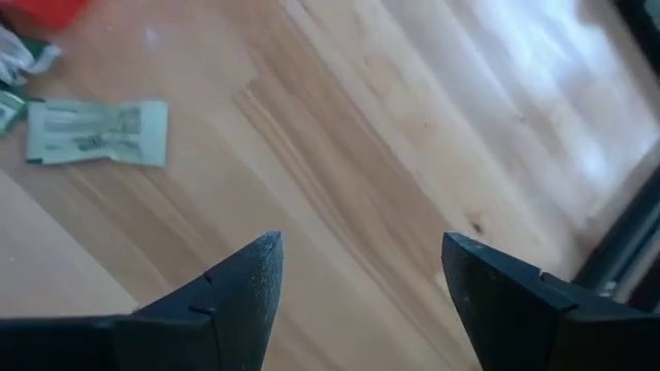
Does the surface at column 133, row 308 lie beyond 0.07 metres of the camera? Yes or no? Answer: yes
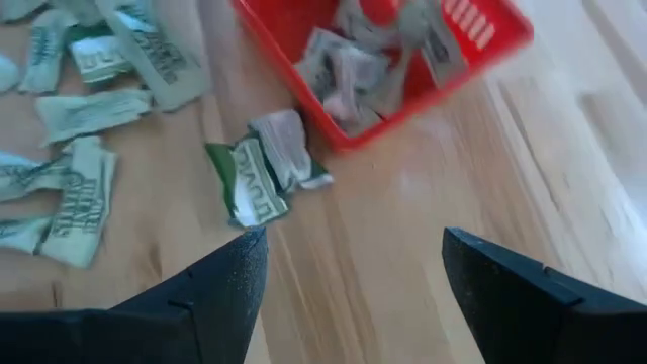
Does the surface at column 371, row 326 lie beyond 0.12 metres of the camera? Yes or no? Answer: yes
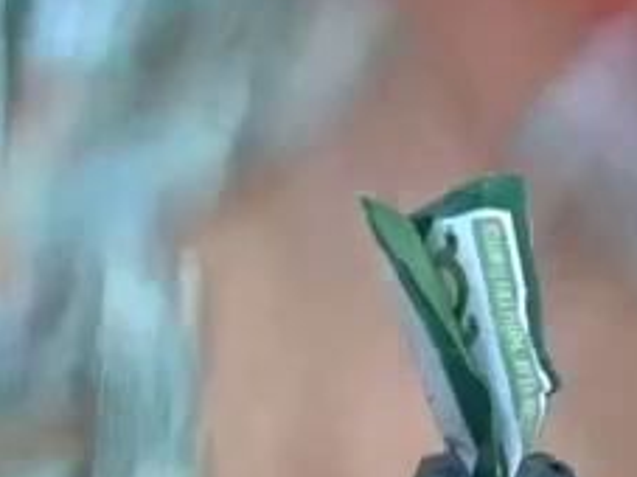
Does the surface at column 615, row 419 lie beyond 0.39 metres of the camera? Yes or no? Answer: no
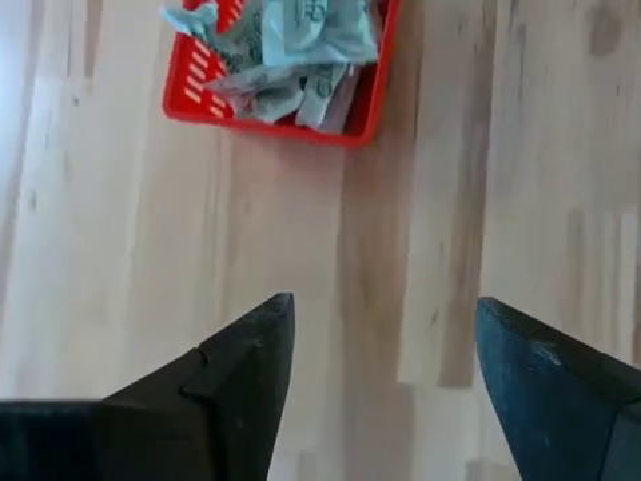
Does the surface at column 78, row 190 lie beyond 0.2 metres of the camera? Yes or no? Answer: yes
